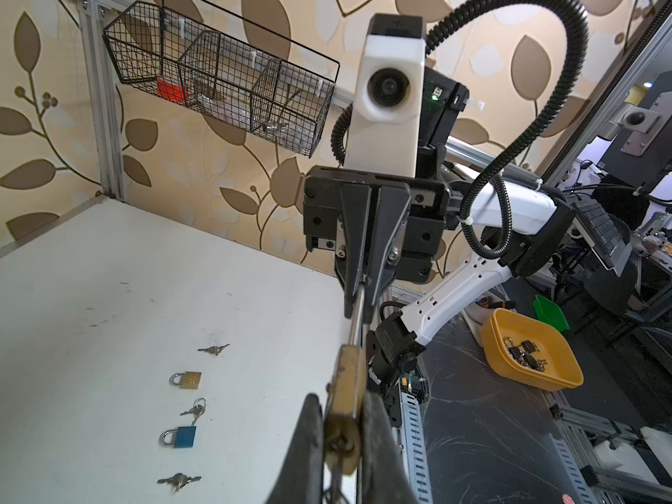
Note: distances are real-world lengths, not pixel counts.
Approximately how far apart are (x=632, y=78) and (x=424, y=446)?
0.77 meters

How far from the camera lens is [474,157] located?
628 millimetres

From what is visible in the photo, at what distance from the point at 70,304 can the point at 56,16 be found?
1.618 ft

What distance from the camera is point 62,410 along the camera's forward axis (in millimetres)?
397

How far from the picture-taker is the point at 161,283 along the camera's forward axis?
598 millimetres

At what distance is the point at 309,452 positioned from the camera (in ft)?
0.23

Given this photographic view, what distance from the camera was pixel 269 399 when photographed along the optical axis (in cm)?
49.4

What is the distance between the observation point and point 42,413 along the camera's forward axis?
0.39 metres

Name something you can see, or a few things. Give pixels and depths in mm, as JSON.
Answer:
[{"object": "yellow tub", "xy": [553, 379], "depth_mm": 668}]

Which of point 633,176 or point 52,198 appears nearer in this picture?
point 633,176

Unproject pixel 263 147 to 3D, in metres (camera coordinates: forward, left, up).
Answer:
(0.705, 0.178, 0.244)

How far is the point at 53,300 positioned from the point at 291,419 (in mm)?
454

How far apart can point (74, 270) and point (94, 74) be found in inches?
15.79

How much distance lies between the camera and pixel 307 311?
67.2 centimetres

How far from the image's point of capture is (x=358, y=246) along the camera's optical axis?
153 mm

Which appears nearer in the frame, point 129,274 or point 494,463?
point 494,463

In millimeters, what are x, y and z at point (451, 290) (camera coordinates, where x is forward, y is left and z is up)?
(489, -205, -64)

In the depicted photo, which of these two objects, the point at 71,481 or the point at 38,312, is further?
the point at 38,312
